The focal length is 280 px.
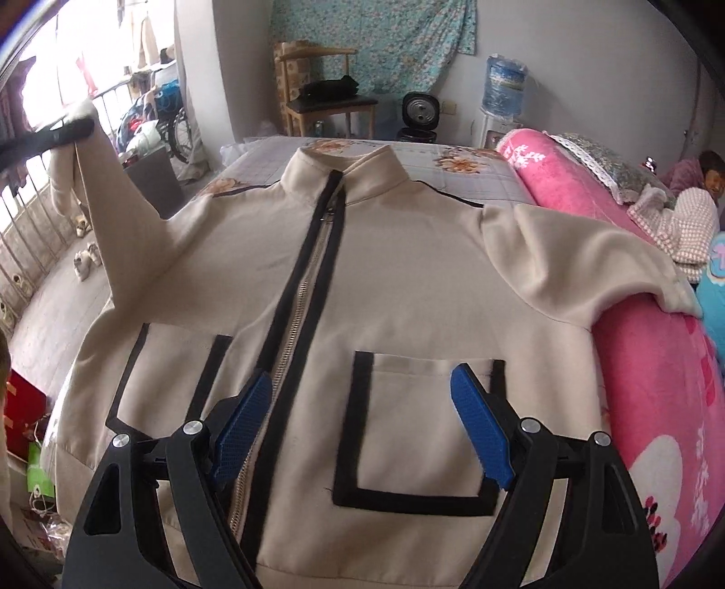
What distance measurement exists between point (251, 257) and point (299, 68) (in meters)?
1.771

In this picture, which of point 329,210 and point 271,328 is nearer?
point 271,328

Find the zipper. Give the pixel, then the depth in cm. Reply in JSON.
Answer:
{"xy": [299, 307], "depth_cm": 25.3}

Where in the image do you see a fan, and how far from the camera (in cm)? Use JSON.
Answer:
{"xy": [418, 108], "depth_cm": 141.1}

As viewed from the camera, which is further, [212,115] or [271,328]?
[212,115]

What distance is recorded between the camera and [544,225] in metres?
0.269

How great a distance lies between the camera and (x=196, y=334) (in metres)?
0.234

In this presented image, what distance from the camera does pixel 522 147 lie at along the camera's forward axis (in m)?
0.523

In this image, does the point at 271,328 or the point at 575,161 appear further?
the point at 575,161

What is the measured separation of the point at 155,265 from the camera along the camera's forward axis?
0.285 m

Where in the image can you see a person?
(707, 172)

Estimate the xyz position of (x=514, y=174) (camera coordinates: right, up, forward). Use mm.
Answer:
(305, 250, 449)

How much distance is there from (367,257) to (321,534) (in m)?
0.258

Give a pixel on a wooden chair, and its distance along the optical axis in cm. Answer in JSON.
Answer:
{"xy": [330, 104], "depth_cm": 108.1}

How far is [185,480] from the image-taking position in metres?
0.048

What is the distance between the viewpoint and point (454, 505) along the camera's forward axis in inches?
5.69

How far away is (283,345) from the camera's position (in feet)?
0.762

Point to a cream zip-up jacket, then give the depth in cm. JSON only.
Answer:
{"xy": [408, 295], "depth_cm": 26.0}

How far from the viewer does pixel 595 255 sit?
25.2 cm

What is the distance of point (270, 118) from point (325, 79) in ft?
1.570

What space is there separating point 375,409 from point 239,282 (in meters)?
0.186

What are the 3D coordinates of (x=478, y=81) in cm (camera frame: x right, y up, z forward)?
(77.6, 143.8, 128.0)

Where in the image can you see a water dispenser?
[503, 86]
